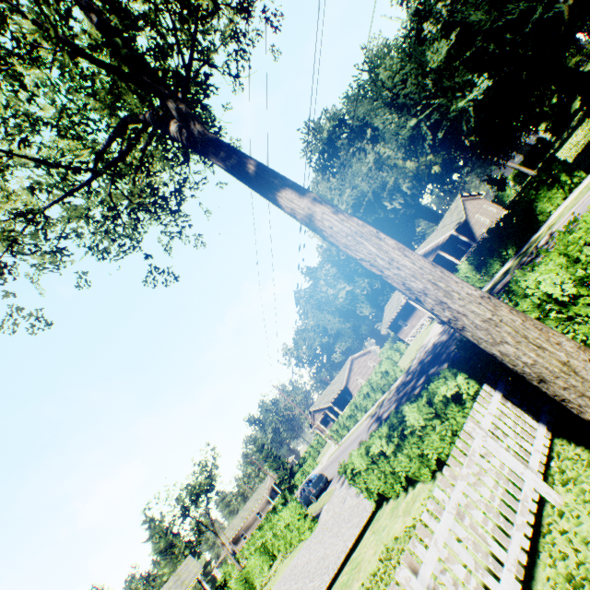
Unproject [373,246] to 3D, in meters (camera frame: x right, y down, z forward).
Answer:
(1.15, -0.71, 4.30)

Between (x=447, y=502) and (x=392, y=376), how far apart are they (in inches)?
1126

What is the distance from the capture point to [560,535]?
3.95 metres

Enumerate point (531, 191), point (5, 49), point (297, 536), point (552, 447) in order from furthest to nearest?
point (297, 536), point (531, 191), point (552, 447), point (5, 49)

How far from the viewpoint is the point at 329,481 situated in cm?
2641

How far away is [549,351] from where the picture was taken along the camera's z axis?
3398 mm

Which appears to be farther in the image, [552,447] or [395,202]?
[395,202]

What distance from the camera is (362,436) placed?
87.0 ft

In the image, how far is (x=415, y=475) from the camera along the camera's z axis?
29.9 feet

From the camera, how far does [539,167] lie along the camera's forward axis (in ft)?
165

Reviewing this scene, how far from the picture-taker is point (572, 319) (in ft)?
15.5

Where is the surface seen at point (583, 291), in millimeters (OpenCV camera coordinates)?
(4356, -49, 4461)

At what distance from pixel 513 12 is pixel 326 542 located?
24.6m

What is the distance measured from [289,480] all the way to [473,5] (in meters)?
66.2

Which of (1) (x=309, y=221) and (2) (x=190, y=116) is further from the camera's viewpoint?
(2) (x=190, y=116)

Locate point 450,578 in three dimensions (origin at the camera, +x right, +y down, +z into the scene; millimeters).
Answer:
(1812, 3307, 3441)

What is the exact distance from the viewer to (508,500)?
4.22 metres

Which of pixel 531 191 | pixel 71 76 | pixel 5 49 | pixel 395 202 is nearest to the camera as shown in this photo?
pixel 5 49

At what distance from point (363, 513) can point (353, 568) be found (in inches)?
111

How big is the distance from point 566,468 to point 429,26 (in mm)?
20133

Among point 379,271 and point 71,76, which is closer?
point 379,271

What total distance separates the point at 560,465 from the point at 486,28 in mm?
17234

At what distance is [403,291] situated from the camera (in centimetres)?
418
